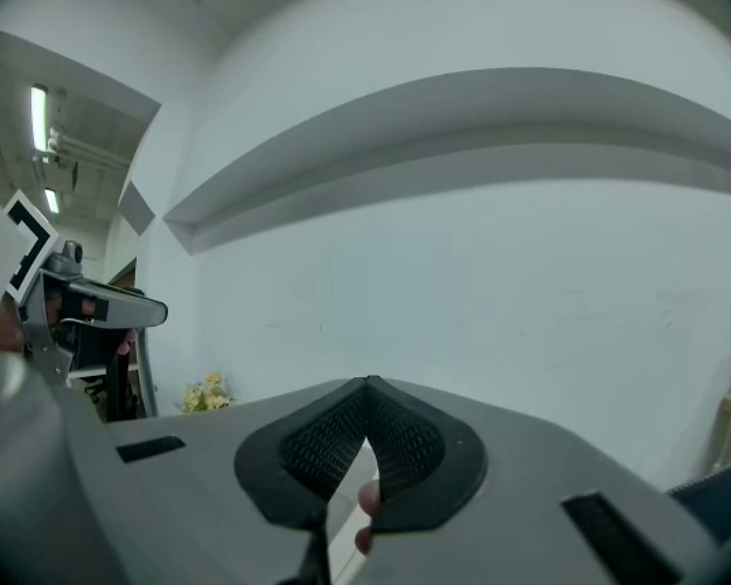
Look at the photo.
**Question:** Does the camera see the spot at pixel (377, 146) from a shorter distance than the spot at pixel (216, 388)? True or false?
**Answer:** true

**Question:** The spot at pixel (305, 133) and the spot at pixel (530, 386): which of them is farther from the lens?
**Answer:** spot at pixel (305, 133)

**Question:** What's the distance from my viewpoint to the spot at pixel (317, 267)? In m, please. Just the number.
**Answer:** 0.501

**Question:** What's the z-distance of the spot at pixel (381, 310) from the camera? In m, please. Just the number.
**Answer:** 0.437

